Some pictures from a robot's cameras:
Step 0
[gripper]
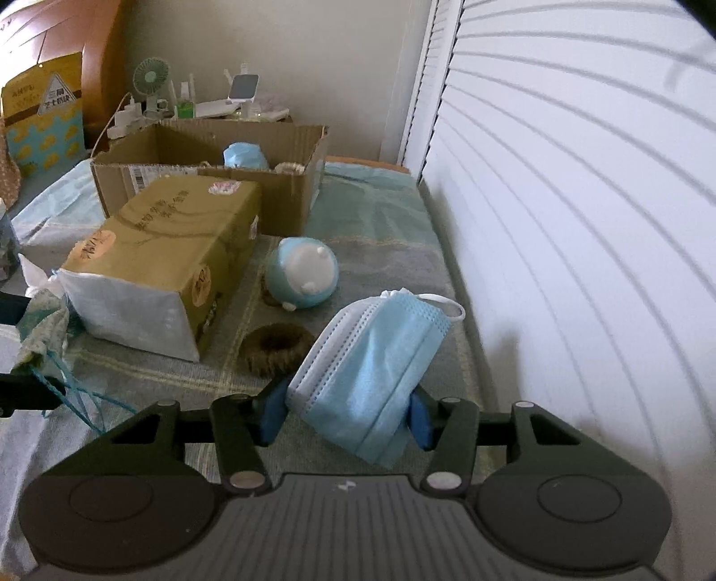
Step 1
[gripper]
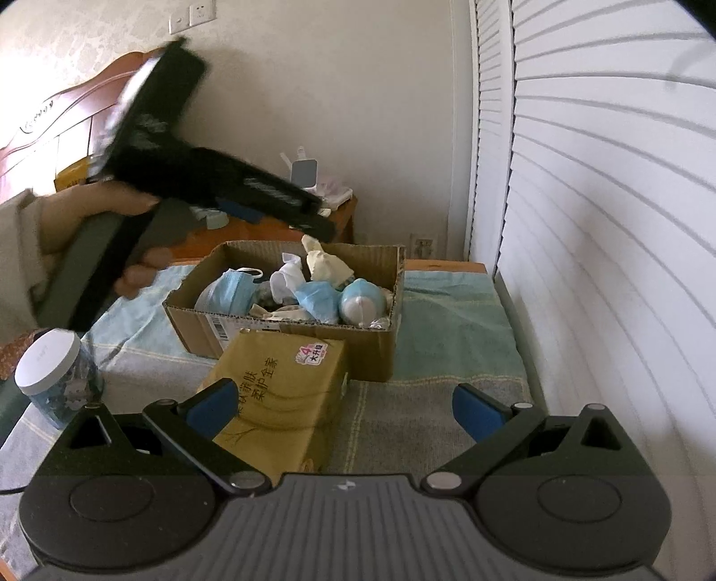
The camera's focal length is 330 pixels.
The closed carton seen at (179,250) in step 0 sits 17 centimeters from the camera.
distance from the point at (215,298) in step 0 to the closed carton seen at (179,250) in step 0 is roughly 4 centimeters
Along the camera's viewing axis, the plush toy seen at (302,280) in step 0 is 20 centimeters out.
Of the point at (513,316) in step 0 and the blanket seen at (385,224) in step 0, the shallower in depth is the point at (513,316) in step 0.
